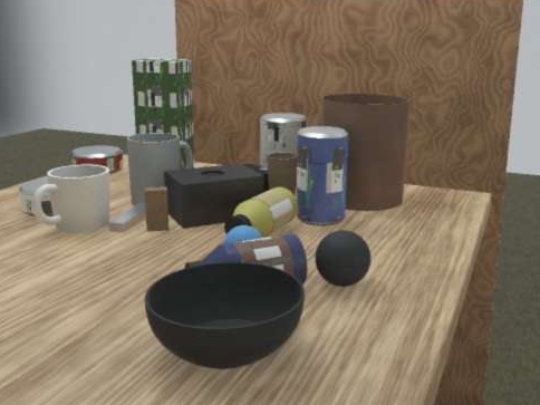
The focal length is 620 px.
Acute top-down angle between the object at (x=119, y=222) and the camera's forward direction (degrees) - 14 degrees
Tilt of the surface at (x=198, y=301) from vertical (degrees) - 34 degrees
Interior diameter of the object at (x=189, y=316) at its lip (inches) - 5 inches
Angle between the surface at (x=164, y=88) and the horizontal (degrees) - 90 degrees
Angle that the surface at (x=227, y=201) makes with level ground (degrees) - 90 degrees
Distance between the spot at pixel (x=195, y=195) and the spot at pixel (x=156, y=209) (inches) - 2 inches
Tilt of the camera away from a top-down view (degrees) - 73 degrees
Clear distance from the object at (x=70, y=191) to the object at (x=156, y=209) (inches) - 2 inches
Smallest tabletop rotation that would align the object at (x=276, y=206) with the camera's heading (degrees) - 30 degrees
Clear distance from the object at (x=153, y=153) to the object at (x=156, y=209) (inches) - 3 inches
